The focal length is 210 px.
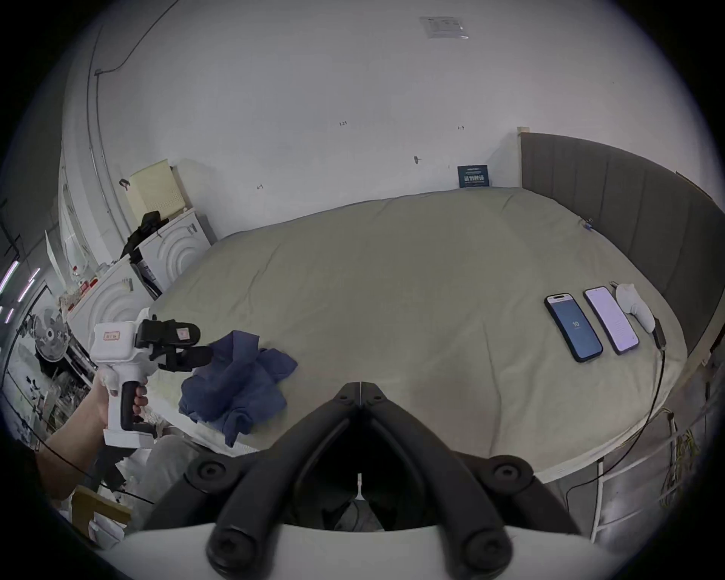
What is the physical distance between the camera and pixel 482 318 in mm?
339

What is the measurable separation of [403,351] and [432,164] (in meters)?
1.066

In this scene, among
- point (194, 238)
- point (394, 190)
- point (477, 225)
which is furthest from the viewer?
point (194, 238)

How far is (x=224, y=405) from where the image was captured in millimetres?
268

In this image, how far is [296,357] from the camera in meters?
0.370

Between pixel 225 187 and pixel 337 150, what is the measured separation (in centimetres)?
85.5

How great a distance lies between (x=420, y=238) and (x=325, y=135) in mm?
860

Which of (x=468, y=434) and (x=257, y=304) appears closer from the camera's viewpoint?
(x=468, y=434)

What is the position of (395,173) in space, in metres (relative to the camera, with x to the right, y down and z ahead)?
(0.178, -0.643, 1.057)

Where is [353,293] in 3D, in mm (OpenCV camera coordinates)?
(-20, 6, 481)

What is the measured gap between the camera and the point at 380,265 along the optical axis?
543 mm

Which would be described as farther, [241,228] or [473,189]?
[241,228]

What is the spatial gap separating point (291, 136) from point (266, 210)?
0.527 m

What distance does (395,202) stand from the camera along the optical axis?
98.1 centimetres

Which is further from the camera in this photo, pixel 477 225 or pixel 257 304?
pixel 477 225

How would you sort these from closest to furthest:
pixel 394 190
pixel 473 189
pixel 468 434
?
1. pixel 468 434
2. pixel 473 189
3. pixel 394 190

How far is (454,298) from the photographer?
39.4cm

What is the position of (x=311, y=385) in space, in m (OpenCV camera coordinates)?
(-0.082, 0.153, 0.317)

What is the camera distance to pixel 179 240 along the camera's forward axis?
1106 mm

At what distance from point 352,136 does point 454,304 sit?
3.444 feet

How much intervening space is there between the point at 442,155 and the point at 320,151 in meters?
0.668

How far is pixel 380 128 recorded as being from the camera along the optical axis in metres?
0.913

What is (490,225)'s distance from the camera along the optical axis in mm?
577
